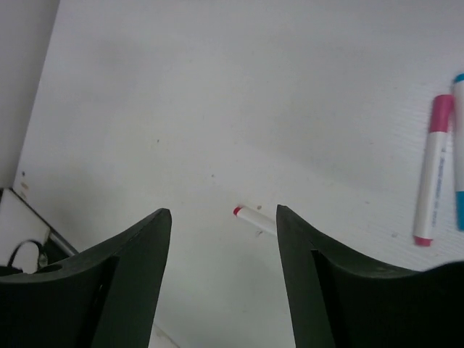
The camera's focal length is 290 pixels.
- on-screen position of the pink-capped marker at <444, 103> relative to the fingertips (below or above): above
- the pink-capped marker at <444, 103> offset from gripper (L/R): right: 18 cm
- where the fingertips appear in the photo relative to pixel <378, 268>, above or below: above
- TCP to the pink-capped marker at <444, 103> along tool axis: 11 cm
